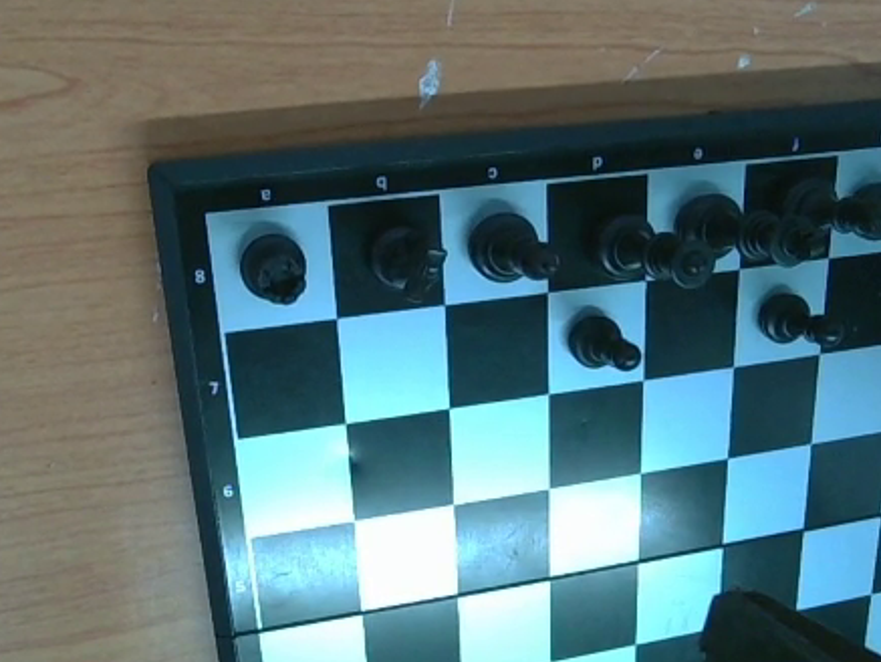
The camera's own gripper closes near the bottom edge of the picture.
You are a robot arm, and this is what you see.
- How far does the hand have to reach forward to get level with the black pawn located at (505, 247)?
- 5.2in
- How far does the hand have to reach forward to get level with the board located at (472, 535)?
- 5.1in
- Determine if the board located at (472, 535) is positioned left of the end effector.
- No
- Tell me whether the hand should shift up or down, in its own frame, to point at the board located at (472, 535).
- Down
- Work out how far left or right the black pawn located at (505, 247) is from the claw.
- Right: 1.8in
